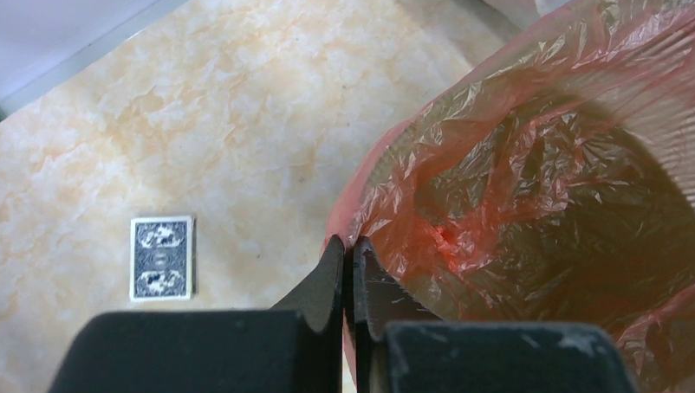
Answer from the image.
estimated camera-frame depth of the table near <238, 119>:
0.446 m.
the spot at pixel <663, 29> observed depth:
0.189 m.
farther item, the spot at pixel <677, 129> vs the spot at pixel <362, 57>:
The spot at pixel <362, 57>.
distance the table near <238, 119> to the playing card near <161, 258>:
0.178 m.
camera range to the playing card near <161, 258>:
0.405 m.
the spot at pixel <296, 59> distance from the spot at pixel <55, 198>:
0.321 m.
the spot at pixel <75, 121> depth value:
0.435 m.
